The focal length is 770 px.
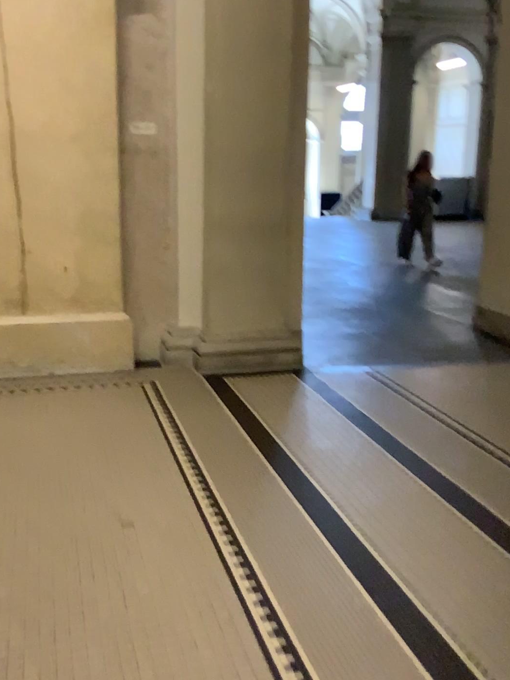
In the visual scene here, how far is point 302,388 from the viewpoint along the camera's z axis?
4781mm

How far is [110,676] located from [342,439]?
2.06 m

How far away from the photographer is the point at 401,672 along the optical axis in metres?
2.18

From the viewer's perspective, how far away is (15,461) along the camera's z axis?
11.7 ft

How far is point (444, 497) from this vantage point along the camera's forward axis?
3.29 metres

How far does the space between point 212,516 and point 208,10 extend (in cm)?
320

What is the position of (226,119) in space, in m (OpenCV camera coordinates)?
(-0.18, -1.41, 4.87)

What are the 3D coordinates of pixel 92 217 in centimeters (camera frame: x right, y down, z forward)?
(-105, -79, 489)

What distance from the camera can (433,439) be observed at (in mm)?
3977

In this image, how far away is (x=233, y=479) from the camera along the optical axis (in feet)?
11.2

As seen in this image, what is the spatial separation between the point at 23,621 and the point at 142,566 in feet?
1.52

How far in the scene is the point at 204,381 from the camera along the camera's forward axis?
487 centimetres

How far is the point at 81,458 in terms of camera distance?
3628 millimetres

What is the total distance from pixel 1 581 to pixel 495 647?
62.1 inches

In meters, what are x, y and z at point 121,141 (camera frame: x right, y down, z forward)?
(-0.85, -1.27, 4.83)

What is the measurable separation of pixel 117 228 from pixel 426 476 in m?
2.57

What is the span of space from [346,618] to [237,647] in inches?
14.8

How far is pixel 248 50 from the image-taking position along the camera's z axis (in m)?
4.79
